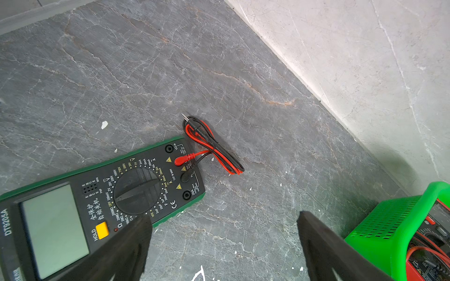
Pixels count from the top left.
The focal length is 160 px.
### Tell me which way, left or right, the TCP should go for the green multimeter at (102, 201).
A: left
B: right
A

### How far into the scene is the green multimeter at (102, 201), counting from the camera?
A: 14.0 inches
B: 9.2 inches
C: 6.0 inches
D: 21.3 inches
C

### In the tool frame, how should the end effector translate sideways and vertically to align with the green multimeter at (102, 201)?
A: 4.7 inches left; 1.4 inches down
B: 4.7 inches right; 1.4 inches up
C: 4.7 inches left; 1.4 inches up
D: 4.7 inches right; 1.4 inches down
A

